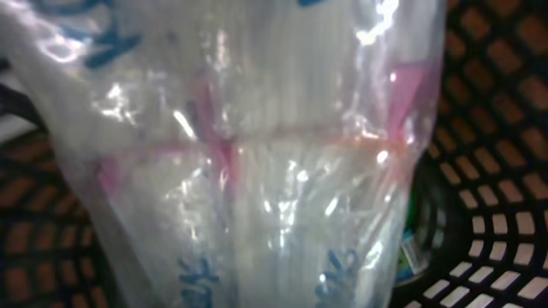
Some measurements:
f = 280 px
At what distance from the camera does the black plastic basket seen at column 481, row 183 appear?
Approximately 0.273 m
